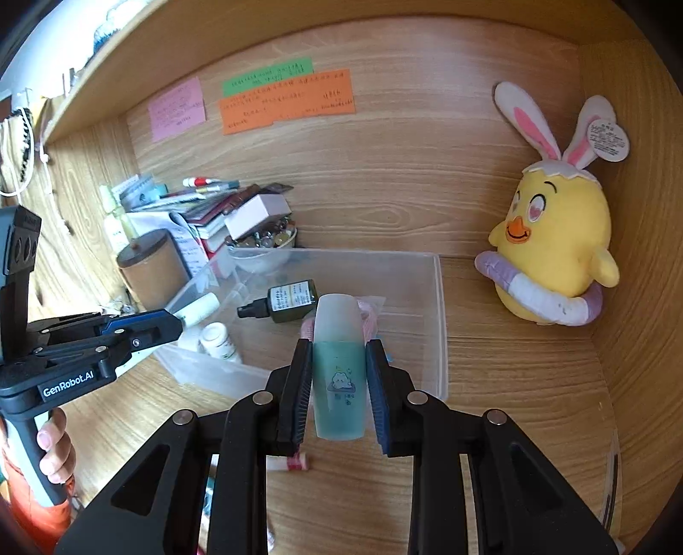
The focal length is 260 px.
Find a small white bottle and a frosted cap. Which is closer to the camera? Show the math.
Small white bottle: pixel (214, 338), depth ≈ 22.1 cm
Frosted cap: pixel (337, 313), depth ≈ 12.8 cm
Compare the depths: 12.8 < 22.1
Closer to the camera: frosted cap
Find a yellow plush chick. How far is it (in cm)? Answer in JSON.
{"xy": [551, 241], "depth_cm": 17.7}
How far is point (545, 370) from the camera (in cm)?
19.4
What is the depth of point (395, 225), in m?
0.37
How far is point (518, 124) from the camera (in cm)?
21.0
